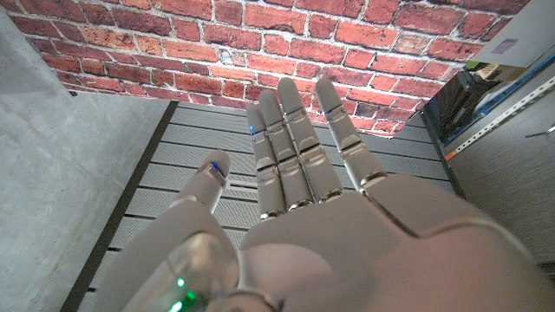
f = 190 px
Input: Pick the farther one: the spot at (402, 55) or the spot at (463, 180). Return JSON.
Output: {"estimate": "spot at (463, 180)"}
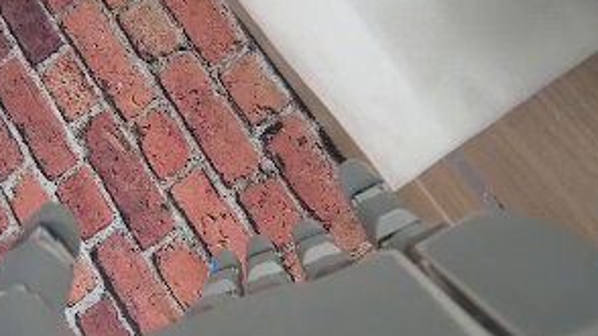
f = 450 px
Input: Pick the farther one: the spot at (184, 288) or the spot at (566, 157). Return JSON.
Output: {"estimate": "spot at (184, 288)"}
